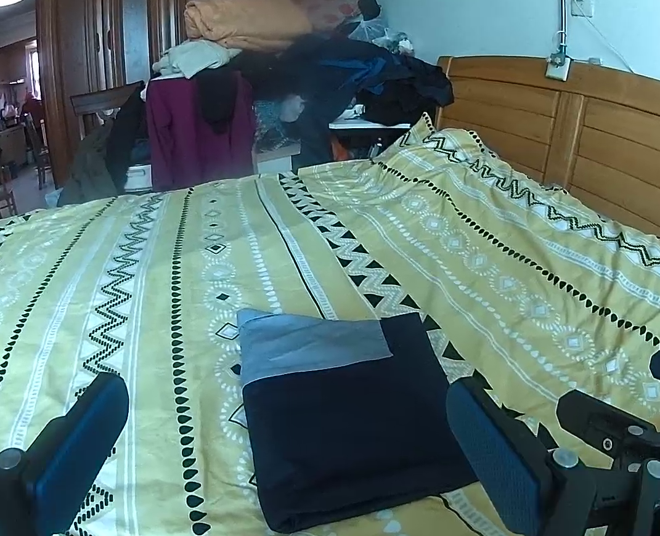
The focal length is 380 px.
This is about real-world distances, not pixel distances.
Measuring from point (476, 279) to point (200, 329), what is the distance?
0.55 m

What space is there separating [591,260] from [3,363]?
1.13 metres

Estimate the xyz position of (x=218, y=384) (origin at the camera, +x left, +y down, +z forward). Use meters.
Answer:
(0.155, 0.166, 0.498)

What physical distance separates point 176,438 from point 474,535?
0.36 metres

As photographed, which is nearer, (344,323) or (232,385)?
(232,385)

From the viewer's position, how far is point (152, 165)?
4.952 feet

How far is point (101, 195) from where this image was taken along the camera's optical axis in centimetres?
141.7

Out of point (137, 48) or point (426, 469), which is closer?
point (426, 469)

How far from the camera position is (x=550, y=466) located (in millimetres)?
65

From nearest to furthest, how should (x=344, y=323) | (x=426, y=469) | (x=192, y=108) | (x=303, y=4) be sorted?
(x=426, y=469)
(x=344, y=323)
(x=192, y=108)
(x=303, y=4)

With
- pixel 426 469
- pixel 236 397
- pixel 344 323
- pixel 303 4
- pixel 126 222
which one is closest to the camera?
pixel 426 469

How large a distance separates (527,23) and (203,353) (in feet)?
4.62

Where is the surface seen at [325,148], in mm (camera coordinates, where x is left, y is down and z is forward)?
(12, -508, 1558)

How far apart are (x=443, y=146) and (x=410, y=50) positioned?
0.74 metres

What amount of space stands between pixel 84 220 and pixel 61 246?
20.0 cm

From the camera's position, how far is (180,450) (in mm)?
390

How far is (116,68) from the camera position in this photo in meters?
1.62

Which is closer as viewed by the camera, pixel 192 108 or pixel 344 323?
pixel 344 323

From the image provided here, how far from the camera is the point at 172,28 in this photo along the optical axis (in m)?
1.63

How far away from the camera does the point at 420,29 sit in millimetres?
1530

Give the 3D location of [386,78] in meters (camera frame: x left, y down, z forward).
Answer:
(-0.267, -0.827, 1.501)

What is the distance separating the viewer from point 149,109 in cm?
140.2

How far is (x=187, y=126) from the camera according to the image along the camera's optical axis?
1.45 meters
